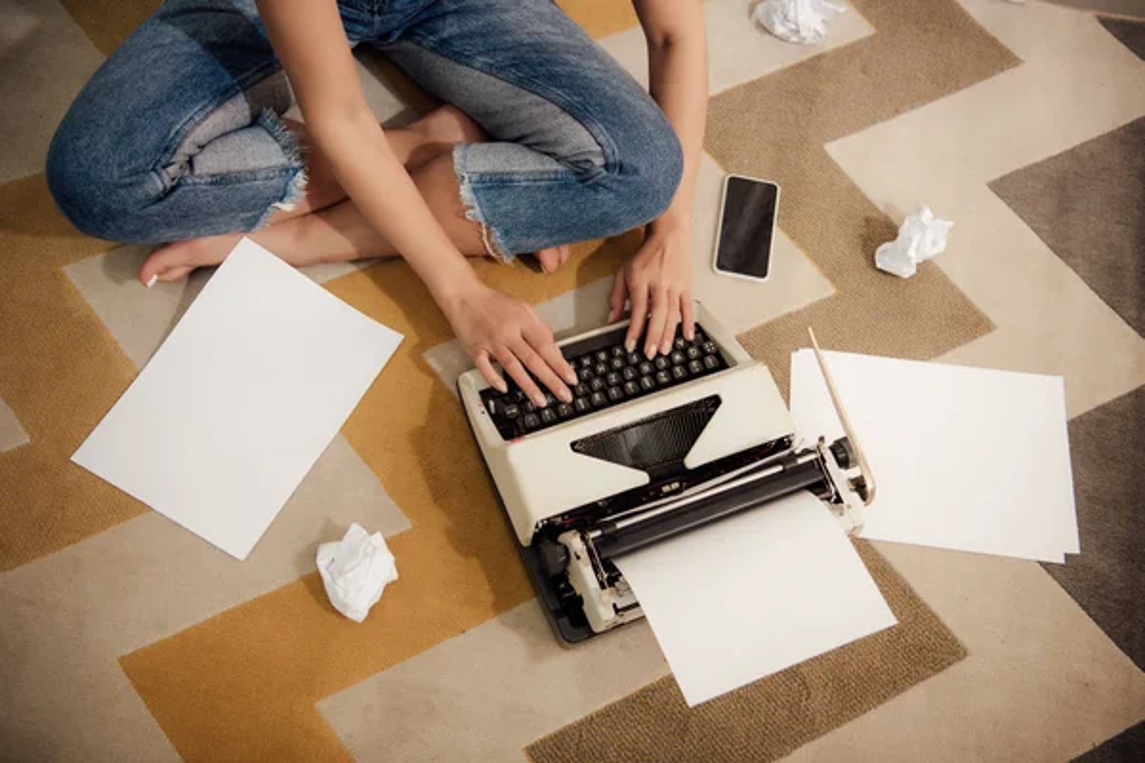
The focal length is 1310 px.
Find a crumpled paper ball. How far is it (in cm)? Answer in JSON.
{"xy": [355, 571], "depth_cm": 134.4}
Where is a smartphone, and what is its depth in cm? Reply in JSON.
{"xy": [747, 227], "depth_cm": 161.9}
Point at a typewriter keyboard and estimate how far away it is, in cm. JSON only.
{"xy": [603, 380], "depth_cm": 137.0}
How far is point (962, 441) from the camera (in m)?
1.515
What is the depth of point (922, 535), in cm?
146.4
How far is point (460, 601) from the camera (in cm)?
139.4
